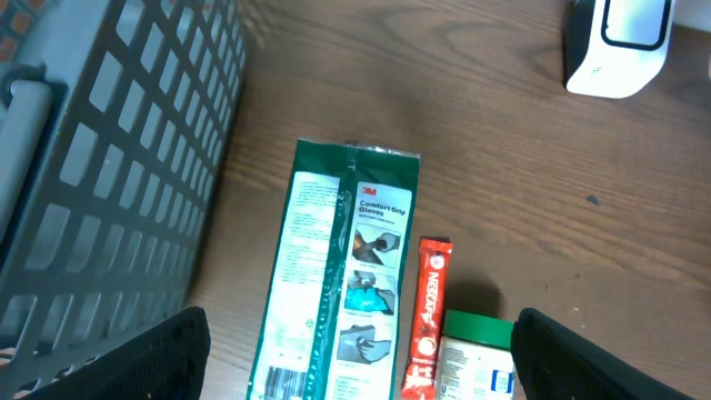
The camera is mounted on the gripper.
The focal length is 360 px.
Which way does the long green glove package slide in the picture if it's pulled toward the red packet at (436, 249), left or right?
right
If a printer prints this photo starting from its bottom edge, which of the red packet at (436, 249) or the long green glove package gets printed first?
the long green glove package
If the photo were cut along a vertical line running between the long green glove package and the red packet at (436, 249), which piece would hold the red packet at (436, 249), the left or right one?
right
